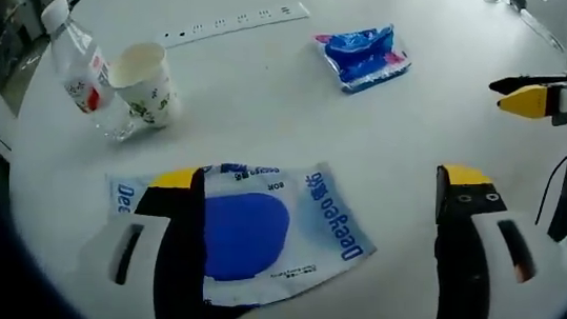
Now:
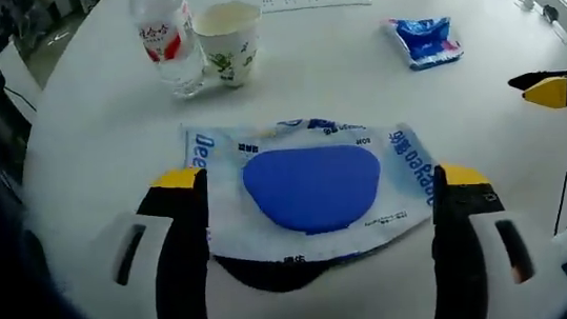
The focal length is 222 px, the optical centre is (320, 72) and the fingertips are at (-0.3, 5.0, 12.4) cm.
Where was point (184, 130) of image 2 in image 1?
[109, 180]
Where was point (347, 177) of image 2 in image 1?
[254, 227]
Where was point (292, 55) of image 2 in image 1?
[215, 88]
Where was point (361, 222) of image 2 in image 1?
[267, 273]
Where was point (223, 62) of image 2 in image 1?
[140, 108]
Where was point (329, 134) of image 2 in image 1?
[240, 180]
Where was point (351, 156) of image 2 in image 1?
[259, 205]
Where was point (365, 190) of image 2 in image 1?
[272, 241]
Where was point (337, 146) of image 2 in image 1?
[244, 195]
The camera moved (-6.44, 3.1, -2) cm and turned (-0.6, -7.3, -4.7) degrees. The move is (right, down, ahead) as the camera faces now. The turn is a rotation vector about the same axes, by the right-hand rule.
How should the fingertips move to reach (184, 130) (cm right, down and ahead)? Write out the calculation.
Same point in image 1: (109, 180)
Lens distortion: too large to triangulate
Estimated depth ≈ 15.1 cm
Right of the camera ≈ -11.0 cm
Down from the camera ≈ 4.6 cm
Offset = (right, down, depth) - fingertips = (-11.0, 4.6, 15.1) - (-0.3, 5.0, 12.4) = (-10.7, -0.4, 2.7) cm
Would the fingertips close on that exact spot? no
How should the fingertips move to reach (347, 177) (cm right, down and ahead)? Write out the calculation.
Same point in image 1: (254, 227)
Lens distortion: too large to triangulate
Estimated depth ≈ 16.1 cm
Right of the camera ≈ 2.1 cm
Down from the camera ≈ 8.3 cm
Offset = (right, down, depth) - fingertips = (2.1, 8.3, 16.1) - (-0.3, 5.0, 12.4) = (2.4, 3.3, 3.7) cm
Would the fingertips close on that exact spot? no
